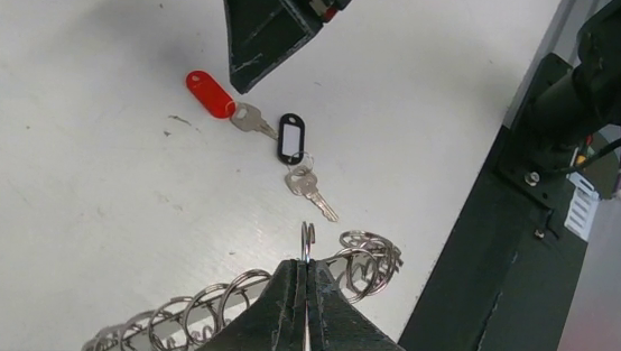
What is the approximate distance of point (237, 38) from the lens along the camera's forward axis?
30.7 centimetres

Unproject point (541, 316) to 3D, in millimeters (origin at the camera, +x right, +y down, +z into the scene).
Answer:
(199, 121, 406)

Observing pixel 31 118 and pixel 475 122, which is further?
pixel 475 122

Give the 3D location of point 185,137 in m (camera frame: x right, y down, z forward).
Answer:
(-0.093, -0.028, 0.367)

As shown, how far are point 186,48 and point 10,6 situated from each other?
0.421ft

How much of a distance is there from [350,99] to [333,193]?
95mm

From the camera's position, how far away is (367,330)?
0.089 meters

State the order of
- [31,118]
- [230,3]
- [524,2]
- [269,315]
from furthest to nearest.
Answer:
[524,2] > [31,118] > [230,3] > [269,315]

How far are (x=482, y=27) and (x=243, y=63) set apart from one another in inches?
13.05

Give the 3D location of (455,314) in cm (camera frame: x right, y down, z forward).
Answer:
(11.6, 11.1, 37.9)

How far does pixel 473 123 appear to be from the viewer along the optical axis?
1.549ft

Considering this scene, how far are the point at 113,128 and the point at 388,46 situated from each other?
0.266 meters

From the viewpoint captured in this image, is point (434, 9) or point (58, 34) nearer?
point (58, 34)

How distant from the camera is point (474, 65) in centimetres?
50.8

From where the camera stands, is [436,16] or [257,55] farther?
[436,16]

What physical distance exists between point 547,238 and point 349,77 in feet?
0.770

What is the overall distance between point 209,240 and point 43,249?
10.4 cm

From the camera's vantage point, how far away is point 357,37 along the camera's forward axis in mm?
470

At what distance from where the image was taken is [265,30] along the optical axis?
29.6 cm

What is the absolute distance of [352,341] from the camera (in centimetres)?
8.2

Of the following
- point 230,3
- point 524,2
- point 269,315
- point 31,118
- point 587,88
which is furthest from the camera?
point 524,2

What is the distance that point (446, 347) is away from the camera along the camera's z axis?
0.364m

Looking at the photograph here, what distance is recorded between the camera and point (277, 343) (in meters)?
0.081
